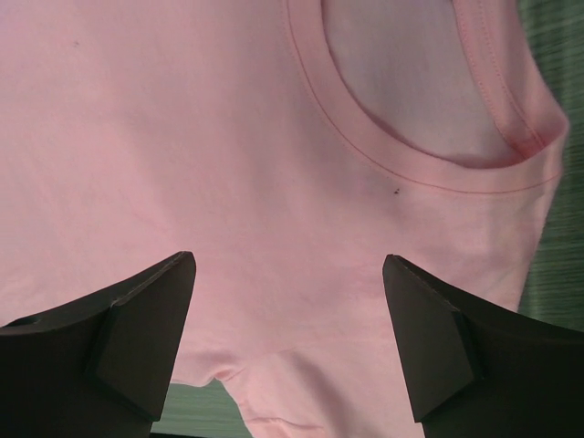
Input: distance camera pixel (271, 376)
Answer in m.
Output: 0.282 m
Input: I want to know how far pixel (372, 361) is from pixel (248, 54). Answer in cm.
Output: 21.0 cm
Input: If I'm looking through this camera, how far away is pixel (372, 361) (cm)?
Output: 24.8 cm
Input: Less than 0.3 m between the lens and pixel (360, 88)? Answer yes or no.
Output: yes
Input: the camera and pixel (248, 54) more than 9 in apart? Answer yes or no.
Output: no
